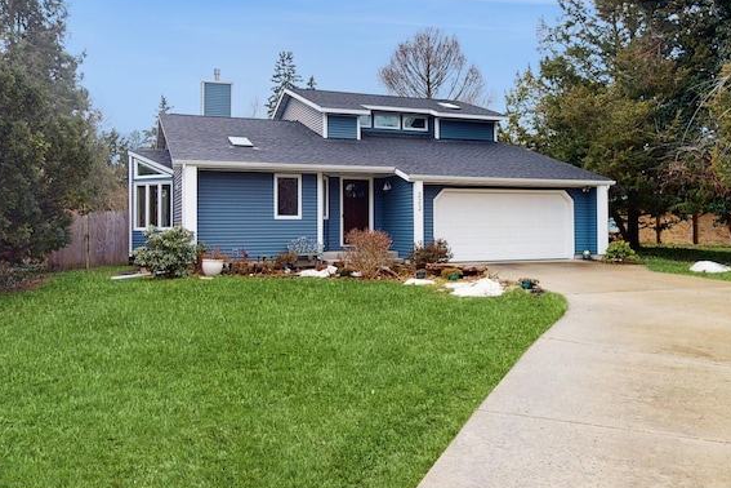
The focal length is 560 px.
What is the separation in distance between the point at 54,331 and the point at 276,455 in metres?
4.59

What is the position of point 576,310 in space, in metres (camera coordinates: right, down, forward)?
(3.06, 0.96, 8.16)

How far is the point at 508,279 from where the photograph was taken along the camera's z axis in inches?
454

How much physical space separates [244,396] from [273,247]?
362 inches

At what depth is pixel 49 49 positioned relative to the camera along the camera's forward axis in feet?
92.7

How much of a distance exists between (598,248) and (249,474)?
14526 millimetres

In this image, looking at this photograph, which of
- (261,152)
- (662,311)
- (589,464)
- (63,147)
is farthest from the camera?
(261,152)

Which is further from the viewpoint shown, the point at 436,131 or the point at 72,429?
the point at 436,131

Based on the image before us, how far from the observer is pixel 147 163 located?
15.0 m

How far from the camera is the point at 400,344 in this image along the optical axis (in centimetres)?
610

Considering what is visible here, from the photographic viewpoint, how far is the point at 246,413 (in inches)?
167

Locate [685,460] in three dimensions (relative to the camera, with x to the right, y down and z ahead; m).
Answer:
(1.93, 1.30, 3.42)

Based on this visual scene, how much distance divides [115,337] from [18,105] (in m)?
6.25

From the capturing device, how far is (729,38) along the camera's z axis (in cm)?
1809

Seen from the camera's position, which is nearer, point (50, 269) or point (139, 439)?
point (139, 439)

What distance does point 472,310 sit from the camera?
7842 mm

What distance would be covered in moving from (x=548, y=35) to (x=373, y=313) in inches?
755

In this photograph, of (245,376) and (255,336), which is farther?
(255,336)

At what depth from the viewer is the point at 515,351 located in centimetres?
586

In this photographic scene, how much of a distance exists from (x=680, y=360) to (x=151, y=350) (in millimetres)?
5348

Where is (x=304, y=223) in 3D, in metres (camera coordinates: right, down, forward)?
(-1.49, -0.49, 13.87)

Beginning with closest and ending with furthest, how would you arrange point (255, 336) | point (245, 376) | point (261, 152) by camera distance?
point (245, 376) < point (255, 336) < point (261, 152)

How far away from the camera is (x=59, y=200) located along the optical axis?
11.3m
